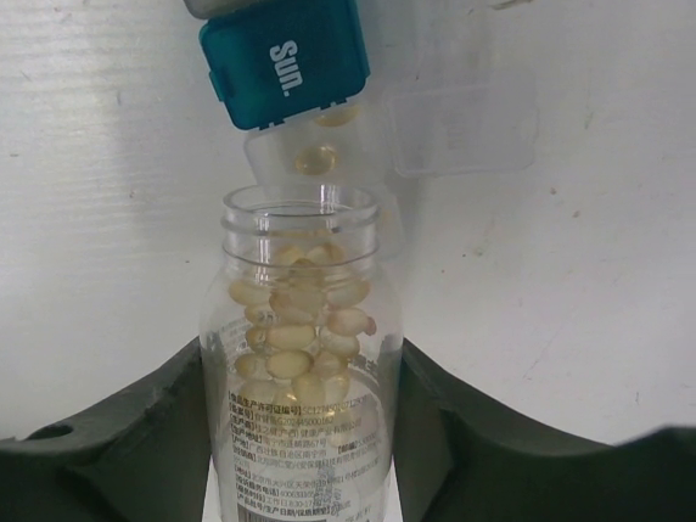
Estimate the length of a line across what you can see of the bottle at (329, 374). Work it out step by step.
Actual size ≈ 4.8 cm
Edges: (206, 382), (398, 371)
Size in the image = √((398 - 206)² + (382 - 371)²) = 192 px
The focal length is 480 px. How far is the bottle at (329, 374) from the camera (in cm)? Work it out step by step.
Distance from the camera = focal length × actual size / size in the image = 480 × 4.8 / 192 = 12.0 cm
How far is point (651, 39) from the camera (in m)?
0.15
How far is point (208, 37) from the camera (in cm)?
11.6
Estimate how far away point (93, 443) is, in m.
0.06
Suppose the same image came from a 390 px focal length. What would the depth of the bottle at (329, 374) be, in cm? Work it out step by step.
Distance from the camera = focal length × actual size / size in the image = 390 × 4.8 / 192 = 9.8 cm
